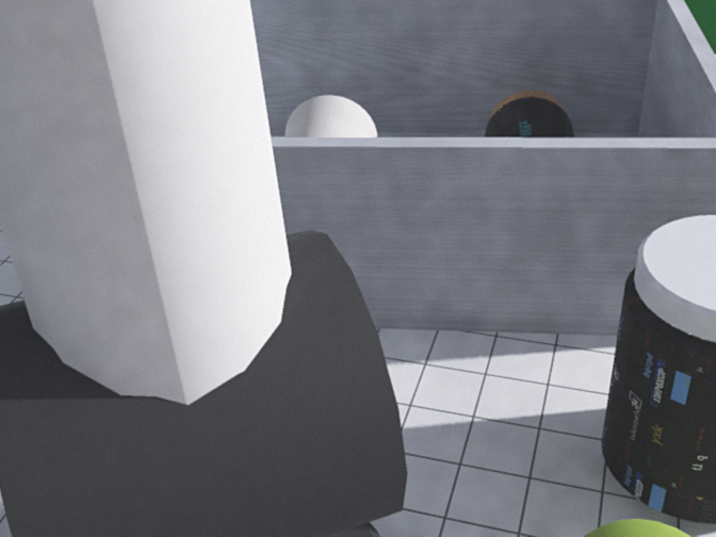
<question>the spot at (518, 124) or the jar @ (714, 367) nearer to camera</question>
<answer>The jar @ (714, 367).</answer>
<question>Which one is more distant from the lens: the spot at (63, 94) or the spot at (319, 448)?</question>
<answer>The spot at (319, 448).</answer>
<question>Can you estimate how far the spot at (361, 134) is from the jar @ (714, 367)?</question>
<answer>33.0 cm.</answer>
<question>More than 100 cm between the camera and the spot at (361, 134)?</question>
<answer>No.</answer>
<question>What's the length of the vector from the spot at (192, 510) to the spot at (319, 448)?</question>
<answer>3.8 cm.</answer>
